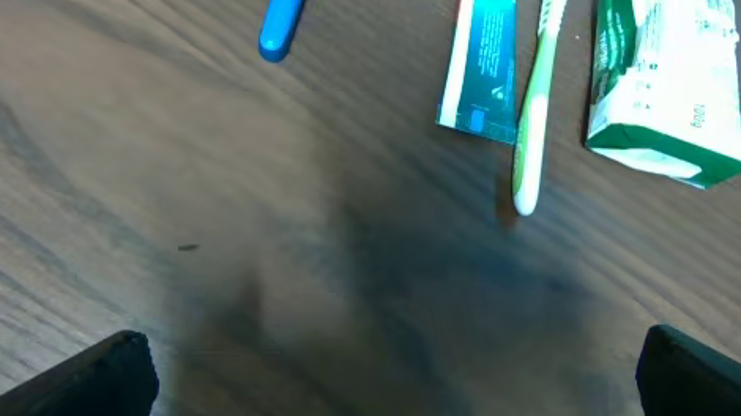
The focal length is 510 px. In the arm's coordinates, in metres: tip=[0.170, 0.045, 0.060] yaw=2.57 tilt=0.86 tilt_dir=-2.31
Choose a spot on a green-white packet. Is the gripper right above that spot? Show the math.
Green-white packet: pixel (666, 100)
Where the gripper would land: (332, 366)
Error right in the image ≈ 0.114 m
Error up in the image ≈ 0.092 m
Image right, in the arm's axes = (cos(yaw), sin(yaw)) = (cos(2.57), sin(2.57)) = (-0.841, 0.541)
Image up, in the arm's axes = (-sin(yaw), cos(yaw)) = (-0.541, -0.841)
Move = error right · image right + error up · image up = 0.114 · (-0.841, 0.541) + 0.092 · (-0.541, -0.841) = (-0.146, -0.016) m
Goal = tip + move = (0.170, 0.045) + (-0.146, -0.016) = (0.024, 0.029) m
Length of the move = √((-0.146)² + (-0.016)²) = 0.147 m
Lined up (within 0.02 m)? 0.147 ≥ 0.02, so no
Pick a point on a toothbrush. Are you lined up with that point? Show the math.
Toothbrush: pixel (554, 0)
Where the gripper would land: (332, 366)
Error right in the image ≈ 0.089 m
Error up in the image ≈ 0.154 m
Image right, in the arm's axes = (cos(yaw), sin(yaw)) = (cos(2.57), sin(2.57)) = (-0.841, 0.541)
Image up, in the arm's axes = (-sin(yaw), cos(yaw)) = (-0.541, -0.841)
Move = error right · image right + error up · image up = 0.089 · (-0.841, 0.541) + 0.154 · (-0.541, -0.841) = (-0.158, -0.081) m
Goal = tip + move = (0.170, 0.045) + (-0.158, -0.081) = (0.012, -0.036) m
Length of the move = √((-0.158)² + (-0.081)²) = 0.178 m
Lined up (within 0.02 m)? 0.178 ≥ 0.02, so no
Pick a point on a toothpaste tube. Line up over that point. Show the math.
Toothpaste tube: pixel (480, 103)
Where the gripper would land: (332, 366)
Error right in the image ≈ 0.051 m
Error up in the image ≈ 0.097 m
Image right, in the arm's axes = (cos(yaw), sin(yaw)) = (cos(2.57), sin(2.57)) = (-0.841, 0.541)
Image up, in the arm's axes = (-sin(yaw), cos(yaw)) = (-0.541, -0.841)
Move = error right · image right + error up · image up = 0.051 · (-0.841, 0.541) + 0.097 · (-0.541, -0.841) = (-0.095, -0.054) m
Goal = tip + move = (0.170, 0.045) + (-0.095, -0.054) = (0.075, -0.009) m
Length of the move = √((-0.095)² + (-0.054)²) = 0.109 m
Lined up before the move (within 0.02 m)? 0.109 ≥ 0.02, so no
